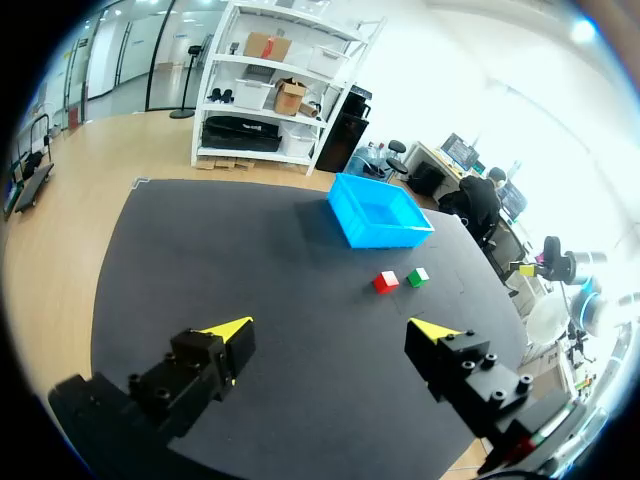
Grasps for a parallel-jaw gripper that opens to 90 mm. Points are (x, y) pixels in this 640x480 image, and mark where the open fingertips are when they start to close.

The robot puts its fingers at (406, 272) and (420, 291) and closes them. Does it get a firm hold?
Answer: Yes

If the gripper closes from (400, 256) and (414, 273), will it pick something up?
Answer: No

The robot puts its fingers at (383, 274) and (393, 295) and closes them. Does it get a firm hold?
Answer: Yes

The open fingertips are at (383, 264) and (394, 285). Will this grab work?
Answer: No

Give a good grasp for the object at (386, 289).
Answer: [[378, 272], [388, 299]]

